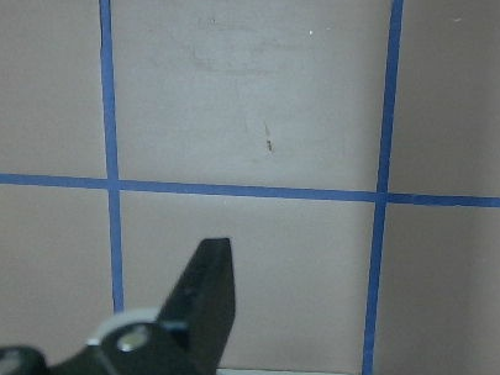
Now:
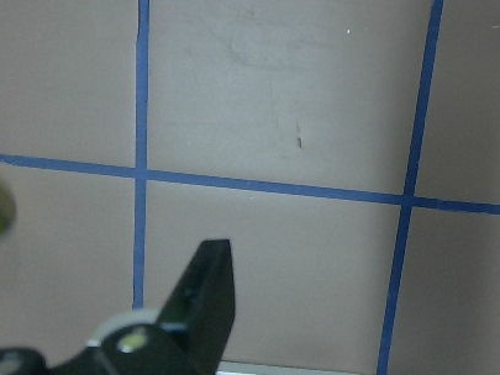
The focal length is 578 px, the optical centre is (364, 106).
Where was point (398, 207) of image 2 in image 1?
[372, 205]
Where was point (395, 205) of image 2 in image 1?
[370, 202]
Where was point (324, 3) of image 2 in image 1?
[284, 5]
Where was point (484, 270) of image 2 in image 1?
[462, 263]
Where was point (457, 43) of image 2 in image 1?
[420, 39]
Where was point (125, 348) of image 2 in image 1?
on the gripper
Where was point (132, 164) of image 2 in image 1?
[104, 175]
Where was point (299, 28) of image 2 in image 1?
[261, 32]
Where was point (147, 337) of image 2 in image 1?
on the gripper
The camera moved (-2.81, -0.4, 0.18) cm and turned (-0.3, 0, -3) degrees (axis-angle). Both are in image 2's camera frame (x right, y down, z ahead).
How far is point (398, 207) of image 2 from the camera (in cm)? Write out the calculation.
Same point in image 1: (372, 205)
Lens distortion: small
Corrected for the turn = (372, 205) rotated by (0.3, 0, 3) degrees = (367, 202)
Shift in x = 367 - 398 = -31 px
Pixels from centre = 367 - 364 = 3 px
Depth = (focal length · move right - pixels from centre · move ahead) / shift = (578 · (-2.81) - 3 · 0.18) / (-31) = (-1624.18 - 0.54) / (-31) = -1624.72 / (-31) = 52.4 cm
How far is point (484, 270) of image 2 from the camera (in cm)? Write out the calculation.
Same point in image 1: (462, 263)
Lens distortion: small
Corrected for the turn = (462, 263) rotated by (0.3, 0, 3) degrees = (454, 265)
Shift in x = 454 - 484 = -30 px
Pixels from centre = 454 - 364 = 90 px
Depth = (focal length · move right - pixels from centre · move ahead) / shift = (578 · (-2.81) - 90 · 0.18) / (-30) = (-1624.18 - 16.2) / (-30) = -1640.38 / (-30) = 54.7 cm
